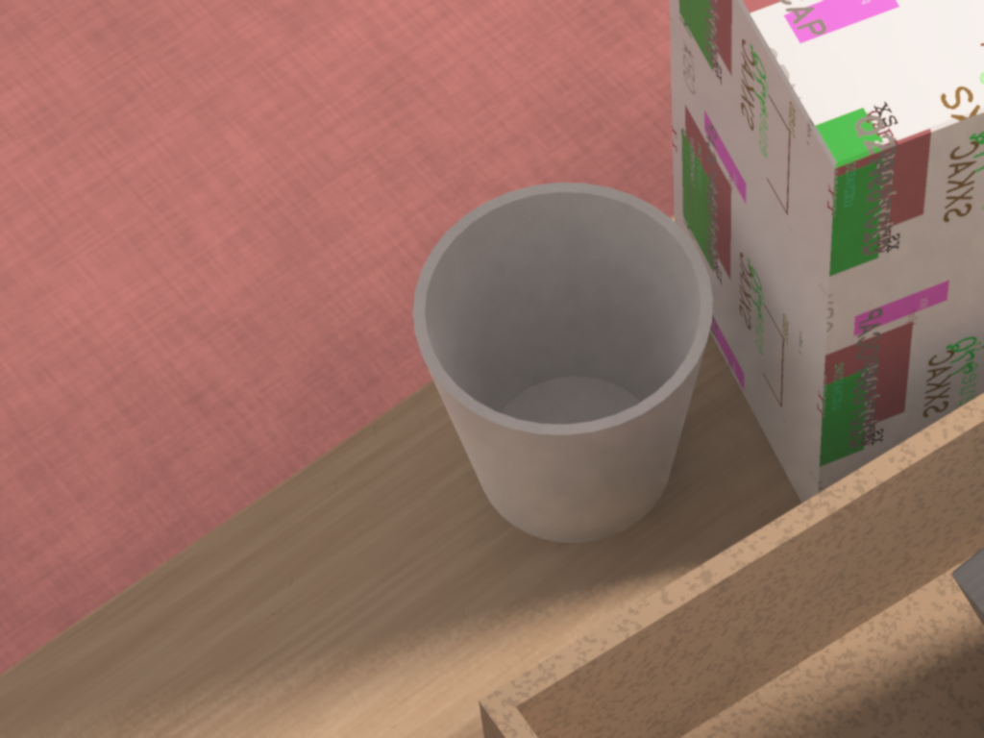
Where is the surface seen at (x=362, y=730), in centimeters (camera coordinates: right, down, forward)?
(-3.3, 9.4, 82.5)

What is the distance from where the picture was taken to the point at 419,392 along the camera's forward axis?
2.879 ft

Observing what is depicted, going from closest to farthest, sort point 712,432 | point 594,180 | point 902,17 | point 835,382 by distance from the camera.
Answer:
point 902,17
point 835,382
point 712,432
point 594,180

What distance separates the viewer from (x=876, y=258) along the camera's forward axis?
74.5 cm

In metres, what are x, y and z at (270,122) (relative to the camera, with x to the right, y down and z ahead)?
(-0.143, -0.159, 2.062)

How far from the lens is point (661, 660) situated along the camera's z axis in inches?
30.38

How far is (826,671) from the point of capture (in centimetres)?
82.2

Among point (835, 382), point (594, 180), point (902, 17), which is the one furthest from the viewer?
point (594, 180)

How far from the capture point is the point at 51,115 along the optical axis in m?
2.08

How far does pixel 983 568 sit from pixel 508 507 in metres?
0.14

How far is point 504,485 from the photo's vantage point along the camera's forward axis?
2.709ft

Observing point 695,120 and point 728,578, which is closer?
point 728,578

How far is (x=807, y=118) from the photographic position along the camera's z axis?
71.3cm

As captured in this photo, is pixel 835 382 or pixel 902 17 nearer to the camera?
pixel 902 17

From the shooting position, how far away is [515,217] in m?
0.82

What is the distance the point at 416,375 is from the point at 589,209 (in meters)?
1.14

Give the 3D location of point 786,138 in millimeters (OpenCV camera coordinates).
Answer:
(68, -53, 735)

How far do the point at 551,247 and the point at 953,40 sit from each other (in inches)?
5.86

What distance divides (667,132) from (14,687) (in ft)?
4.09

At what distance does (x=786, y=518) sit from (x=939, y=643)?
0.08 m

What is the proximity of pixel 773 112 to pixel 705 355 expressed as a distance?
151mm

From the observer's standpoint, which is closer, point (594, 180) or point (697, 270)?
point (697, 270)

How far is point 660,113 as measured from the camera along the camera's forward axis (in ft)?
6.72
